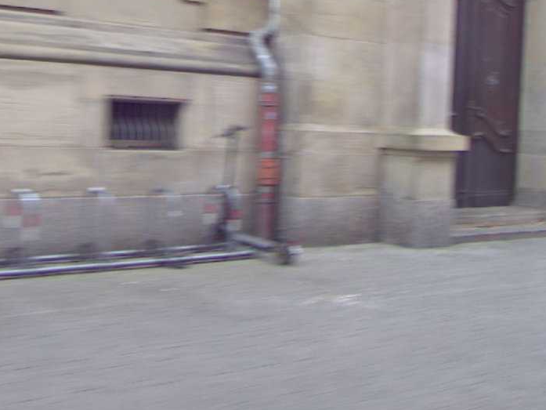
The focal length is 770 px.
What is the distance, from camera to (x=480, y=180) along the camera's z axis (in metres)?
11.3

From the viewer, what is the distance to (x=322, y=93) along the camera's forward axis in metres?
8.63

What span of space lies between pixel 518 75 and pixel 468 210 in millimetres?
2440

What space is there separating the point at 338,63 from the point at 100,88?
285cm

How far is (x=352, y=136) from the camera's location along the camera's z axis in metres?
8.91

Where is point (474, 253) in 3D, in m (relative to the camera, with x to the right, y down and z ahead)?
(2.08, 0.47, 8.62)

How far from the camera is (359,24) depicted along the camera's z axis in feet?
29.2

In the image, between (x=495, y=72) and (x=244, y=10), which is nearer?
(x=244, y=10)

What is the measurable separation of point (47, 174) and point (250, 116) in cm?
247

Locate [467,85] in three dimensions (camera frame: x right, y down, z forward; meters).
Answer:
(2.56, -1.56, 10.76)

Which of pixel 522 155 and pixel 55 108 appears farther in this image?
pixel 522 155

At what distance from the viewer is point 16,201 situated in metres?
6.76

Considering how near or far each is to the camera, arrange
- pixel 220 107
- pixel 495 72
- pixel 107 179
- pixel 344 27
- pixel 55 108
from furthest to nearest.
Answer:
1. pixel 495 72
2. pixel 344 27
3. pixel 220 107
4. pixel 107 179
5. pixel 55 108

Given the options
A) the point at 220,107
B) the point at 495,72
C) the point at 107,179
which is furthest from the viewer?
the point at 495,72

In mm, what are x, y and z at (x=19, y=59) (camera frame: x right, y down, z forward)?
(-2300, -1259, 6704)

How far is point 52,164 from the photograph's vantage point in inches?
276

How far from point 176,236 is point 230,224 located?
74cm

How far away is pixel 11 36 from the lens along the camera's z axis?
670 cm

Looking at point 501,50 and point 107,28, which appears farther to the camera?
point 501,50

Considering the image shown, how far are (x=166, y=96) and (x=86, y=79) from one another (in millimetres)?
917

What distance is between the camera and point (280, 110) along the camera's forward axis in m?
8.60

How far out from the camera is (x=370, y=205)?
9.18 metres

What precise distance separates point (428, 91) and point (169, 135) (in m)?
3.02
